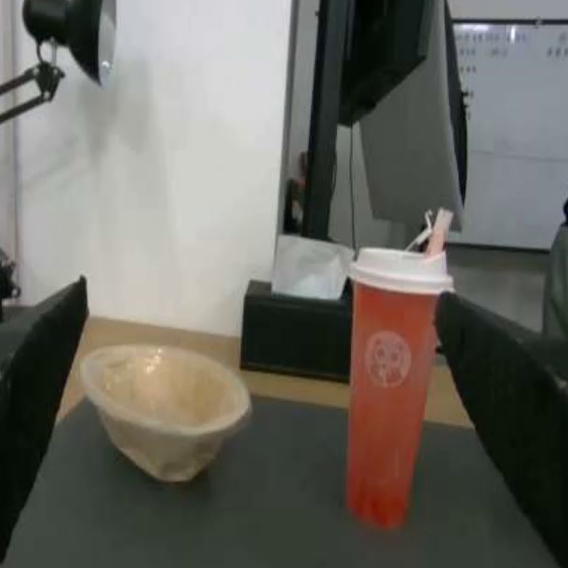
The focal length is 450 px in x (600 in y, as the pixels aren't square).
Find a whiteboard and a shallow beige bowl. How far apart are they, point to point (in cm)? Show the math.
Whiteboard: pixel (524, 70), depth ~ 239.5 cm
Shallow beige bowl: pixel (170, 405), depth ~ 53.1 cm
Offset in the image plane ~ 198.9 cm
Depth offset = 239.5 - 53.1 = 186.4 cm
Straight-line distance = sqrt(offset in the image plane**2 + depth offset**2) = sqrt(198.9**2 + 186.4**2) = 272.6 cm
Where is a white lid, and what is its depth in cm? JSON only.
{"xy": [388, 270], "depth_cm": 38.4}
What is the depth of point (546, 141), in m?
2.42
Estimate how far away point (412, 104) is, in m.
1.68
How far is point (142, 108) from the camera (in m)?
0.87
